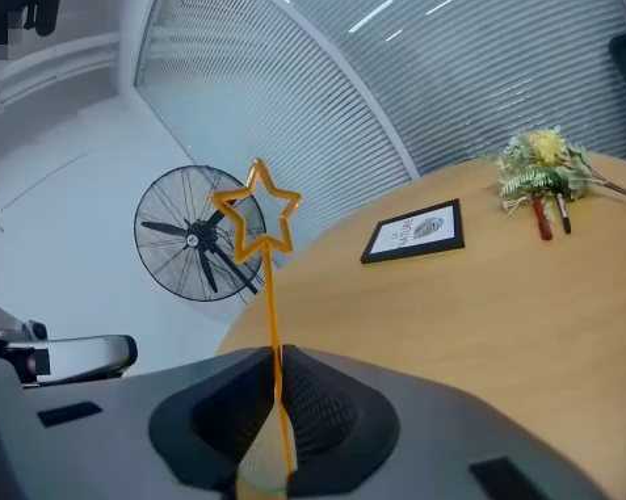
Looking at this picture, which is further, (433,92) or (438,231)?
(433,92)

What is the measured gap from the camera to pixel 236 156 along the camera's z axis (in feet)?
3.275

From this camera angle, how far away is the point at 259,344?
0.395 m

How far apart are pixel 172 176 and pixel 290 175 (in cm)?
61.5

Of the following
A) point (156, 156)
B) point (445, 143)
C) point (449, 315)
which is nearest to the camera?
point (449, 315)

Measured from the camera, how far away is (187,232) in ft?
3.030

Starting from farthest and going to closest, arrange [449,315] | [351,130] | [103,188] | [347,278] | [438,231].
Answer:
1. [103,188]
2. [351,130]
3. [347,278]
4. [438,231]
5. [449,315]

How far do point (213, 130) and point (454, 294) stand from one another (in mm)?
1261

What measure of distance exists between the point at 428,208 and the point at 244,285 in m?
1.004

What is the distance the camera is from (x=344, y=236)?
2.036 ft

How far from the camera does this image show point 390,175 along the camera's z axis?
0.754 metres

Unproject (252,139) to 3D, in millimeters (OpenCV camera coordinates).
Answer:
(-290, -563, 893)

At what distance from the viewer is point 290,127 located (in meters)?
0.786

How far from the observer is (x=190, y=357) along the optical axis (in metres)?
1.093

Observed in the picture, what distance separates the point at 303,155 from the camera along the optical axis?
85.0cm

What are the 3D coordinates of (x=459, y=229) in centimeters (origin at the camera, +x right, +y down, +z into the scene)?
(26.0, -3.6, 31.9)

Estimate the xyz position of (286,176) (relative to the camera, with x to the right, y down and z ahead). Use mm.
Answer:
(-125, -371, 956)

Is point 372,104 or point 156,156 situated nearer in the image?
point 372,104

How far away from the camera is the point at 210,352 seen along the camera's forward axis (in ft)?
3.917

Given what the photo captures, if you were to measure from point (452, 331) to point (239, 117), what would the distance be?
111.0cm

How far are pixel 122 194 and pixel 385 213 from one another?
5.095ft

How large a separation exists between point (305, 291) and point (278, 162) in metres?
0.712

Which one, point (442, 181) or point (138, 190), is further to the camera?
point (138, 190)
